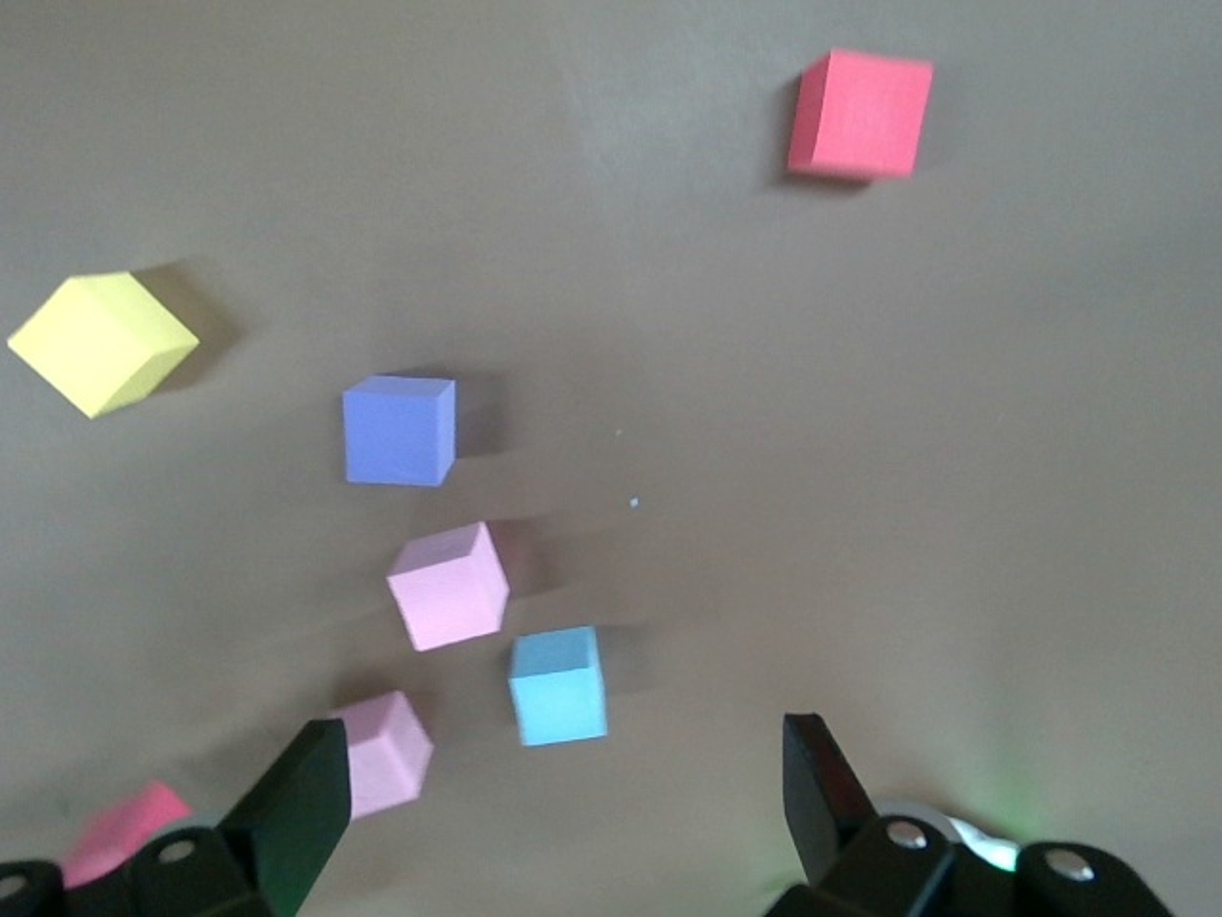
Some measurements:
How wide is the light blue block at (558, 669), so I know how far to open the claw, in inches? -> 2.5
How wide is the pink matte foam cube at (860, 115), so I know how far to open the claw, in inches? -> 2.9
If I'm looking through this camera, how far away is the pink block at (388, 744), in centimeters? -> 53.9
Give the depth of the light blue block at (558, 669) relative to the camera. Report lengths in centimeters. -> 53.2
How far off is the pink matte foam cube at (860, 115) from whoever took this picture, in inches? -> 16.6
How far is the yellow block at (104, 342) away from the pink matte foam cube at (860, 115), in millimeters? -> 470
